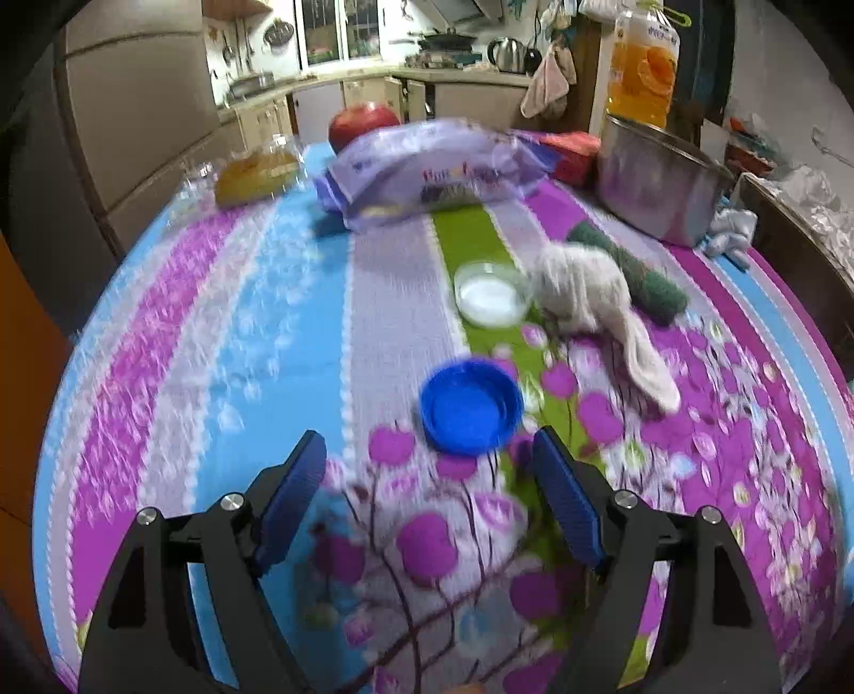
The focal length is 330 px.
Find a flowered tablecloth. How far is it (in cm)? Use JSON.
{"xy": [267, 342], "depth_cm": 15.8}
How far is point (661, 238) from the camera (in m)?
0.225
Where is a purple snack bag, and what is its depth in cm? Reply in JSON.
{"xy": [433, 171], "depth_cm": 20.1}
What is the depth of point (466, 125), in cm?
22.5
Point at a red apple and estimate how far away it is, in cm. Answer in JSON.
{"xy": [363, 120], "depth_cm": 26.7}
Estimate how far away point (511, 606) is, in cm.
8.5
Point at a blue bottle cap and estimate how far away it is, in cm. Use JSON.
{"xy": [471, 407], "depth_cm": 13.0}
